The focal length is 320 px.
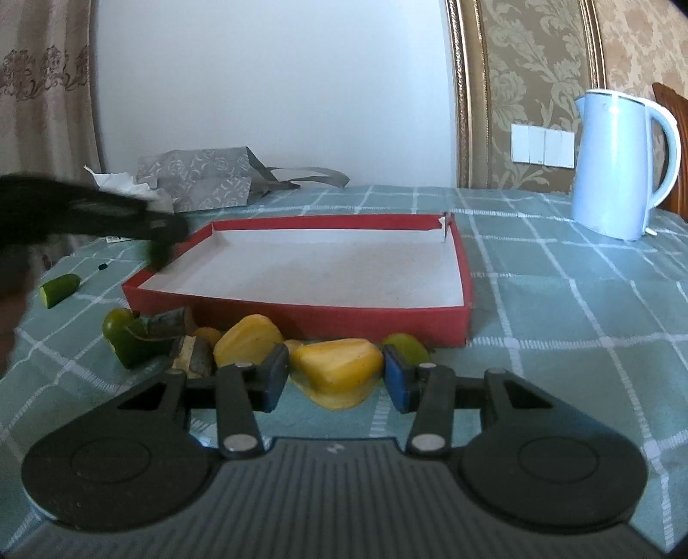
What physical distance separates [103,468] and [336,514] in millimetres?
43

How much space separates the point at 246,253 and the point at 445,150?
60.9 centimetres

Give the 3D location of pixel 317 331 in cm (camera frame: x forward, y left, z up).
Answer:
(23.1, 1.2, -4.2)

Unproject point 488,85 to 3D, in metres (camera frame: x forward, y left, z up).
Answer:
(0.572, -0.348, 0.422)

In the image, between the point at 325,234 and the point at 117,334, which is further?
the point at 325,234

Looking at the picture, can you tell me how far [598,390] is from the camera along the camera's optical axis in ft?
0.50

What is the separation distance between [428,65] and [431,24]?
12.3 cm

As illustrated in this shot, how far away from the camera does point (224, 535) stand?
33 mm

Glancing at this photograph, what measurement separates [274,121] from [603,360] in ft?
2.93

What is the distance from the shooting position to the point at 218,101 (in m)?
0.82

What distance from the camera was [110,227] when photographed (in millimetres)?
130

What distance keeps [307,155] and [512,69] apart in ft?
1.93

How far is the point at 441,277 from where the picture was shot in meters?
0.30

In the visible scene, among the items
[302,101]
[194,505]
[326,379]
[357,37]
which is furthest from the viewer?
[302,101]

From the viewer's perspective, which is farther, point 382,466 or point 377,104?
point 377,104

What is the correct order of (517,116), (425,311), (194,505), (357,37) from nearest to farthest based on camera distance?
(194,505) < (425,311) < (517,116) < (357,37)

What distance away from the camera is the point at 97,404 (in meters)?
0.18

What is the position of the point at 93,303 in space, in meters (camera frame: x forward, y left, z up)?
(0.322, 0.304, -0.039)

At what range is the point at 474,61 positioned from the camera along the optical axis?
55.2cm

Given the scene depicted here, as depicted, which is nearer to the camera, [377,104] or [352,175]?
[377,104]

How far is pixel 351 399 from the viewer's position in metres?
0.12

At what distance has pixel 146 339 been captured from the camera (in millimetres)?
215

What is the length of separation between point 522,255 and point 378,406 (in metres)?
0.27
